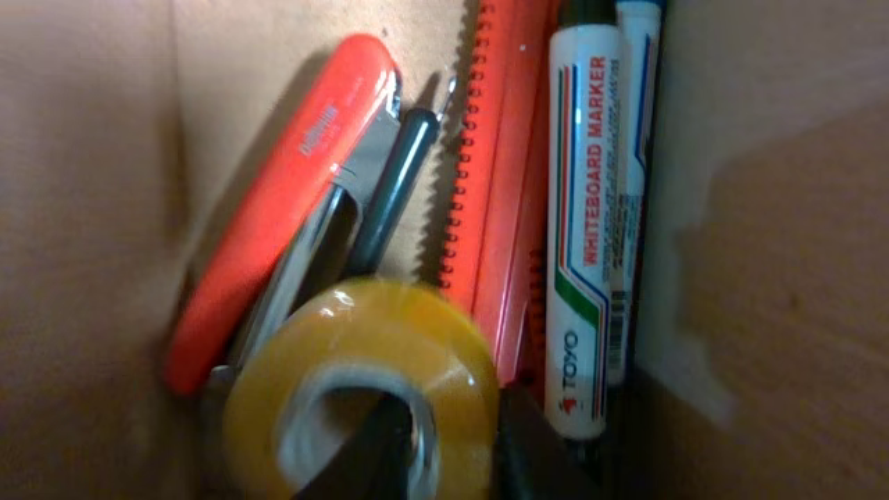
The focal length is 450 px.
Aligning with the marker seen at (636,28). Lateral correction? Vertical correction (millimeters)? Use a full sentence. Depth aside, aligning with the marker seen at (636,28) needs a move of 45 mm to the right and 73 mm up.
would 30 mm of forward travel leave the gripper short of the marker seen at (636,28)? yes
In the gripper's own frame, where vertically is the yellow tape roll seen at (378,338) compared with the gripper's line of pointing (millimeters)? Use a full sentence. Measured in the wrist cam image, the yellow tape roll seen at (378,338)'s vertical distance from the end effector's aim line is 20 mm up.
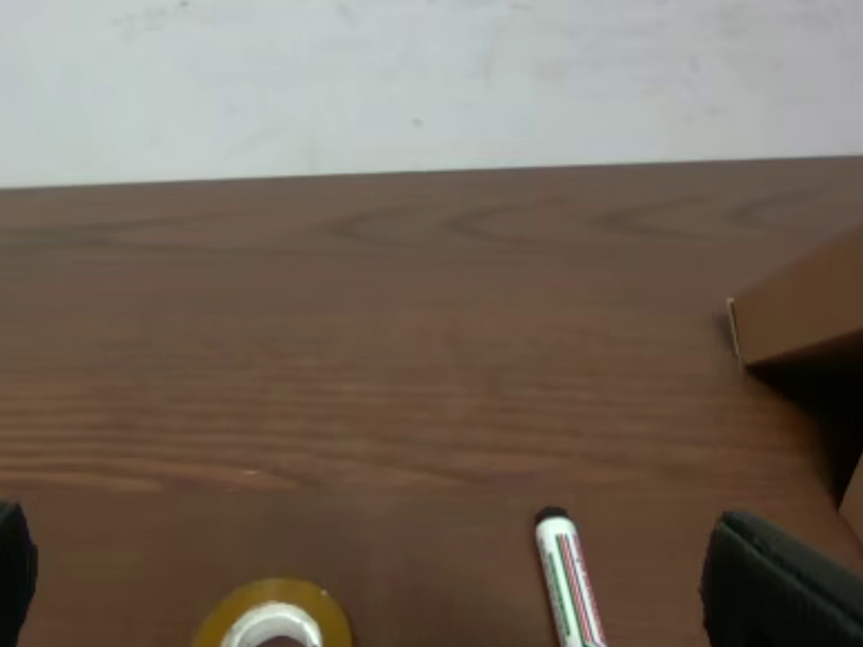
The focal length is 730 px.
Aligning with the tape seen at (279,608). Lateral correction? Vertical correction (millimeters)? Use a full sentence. Depth aside, aligning with the tape seen at (279,608) needs a move of 29 mm to the left and 138 mm down.
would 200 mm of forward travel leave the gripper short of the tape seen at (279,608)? no
